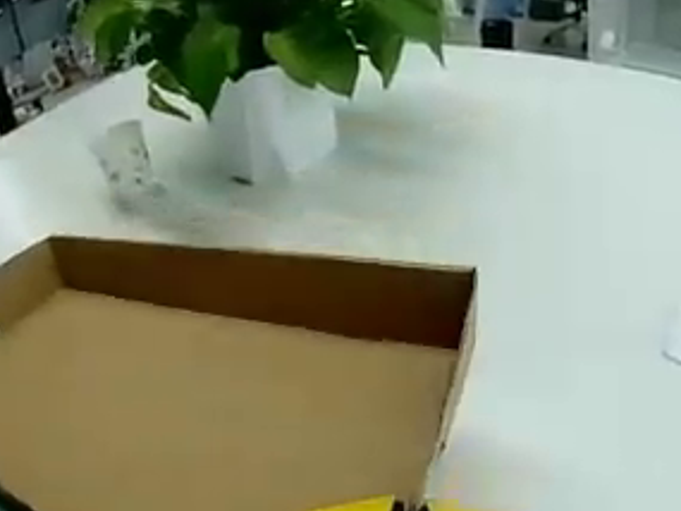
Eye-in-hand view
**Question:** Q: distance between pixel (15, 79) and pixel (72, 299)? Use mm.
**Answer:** 5539 millimetres.

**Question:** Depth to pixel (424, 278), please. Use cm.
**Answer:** 21.1 centimetres.

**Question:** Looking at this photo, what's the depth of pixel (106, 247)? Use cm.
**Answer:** 28.4 centimetres.

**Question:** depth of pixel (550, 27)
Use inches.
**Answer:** 140.6 inches.

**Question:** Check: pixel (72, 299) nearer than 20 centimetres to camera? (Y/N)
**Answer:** N.

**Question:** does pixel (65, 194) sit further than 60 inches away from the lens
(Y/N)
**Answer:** N.

